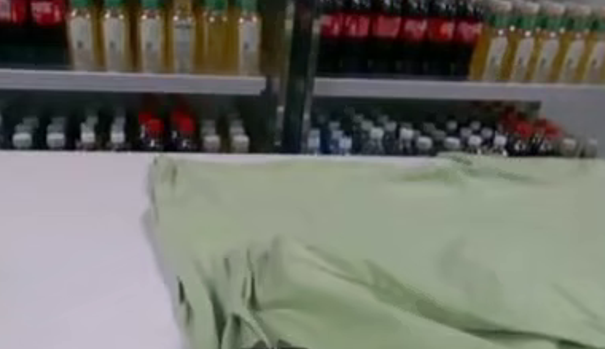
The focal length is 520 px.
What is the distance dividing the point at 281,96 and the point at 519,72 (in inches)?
25.75

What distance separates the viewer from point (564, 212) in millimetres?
492

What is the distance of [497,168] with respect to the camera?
57.3cm

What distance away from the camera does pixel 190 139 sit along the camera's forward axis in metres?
1.24

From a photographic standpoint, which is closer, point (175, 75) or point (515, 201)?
point (515, 201)

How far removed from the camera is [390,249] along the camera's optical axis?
386mm

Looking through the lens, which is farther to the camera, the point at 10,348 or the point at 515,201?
the point at 515,201

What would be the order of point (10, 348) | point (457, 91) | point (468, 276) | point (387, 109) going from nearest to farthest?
point (10, 348), point (468, 276), point (457, 91), point (387, 109)

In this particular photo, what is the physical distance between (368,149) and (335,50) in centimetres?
26.3

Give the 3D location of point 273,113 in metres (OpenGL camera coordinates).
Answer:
(-0.070, 0.134, -1.197)

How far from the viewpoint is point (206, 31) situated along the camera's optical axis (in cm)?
117.5

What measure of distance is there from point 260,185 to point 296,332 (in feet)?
0.68

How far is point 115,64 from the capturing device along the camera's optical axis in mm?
1132

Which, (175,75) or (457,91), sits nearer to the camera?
(175,75)

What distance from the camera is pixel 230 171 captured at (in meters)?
0.48

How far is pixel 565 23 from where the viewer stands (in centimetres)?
141.9

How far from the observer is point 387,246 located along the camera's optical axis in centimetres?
39.1

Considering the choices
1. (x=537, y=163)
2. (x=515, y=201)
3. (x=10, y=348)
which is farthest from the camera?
(x=537, y=163)

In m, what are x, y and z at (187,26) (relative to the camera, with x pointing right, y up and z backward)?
(-0.253, 0.320, -1.149)

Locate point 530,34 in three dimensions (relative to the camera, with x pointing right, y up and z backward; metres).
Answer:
(0.555, 0.339, -1.386)

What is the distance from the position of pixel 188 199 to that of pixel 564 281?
0.914 ft

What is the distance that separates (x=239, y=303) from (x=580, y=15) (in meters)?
1.41

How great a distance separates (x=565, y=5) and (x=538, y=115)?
42.2cm
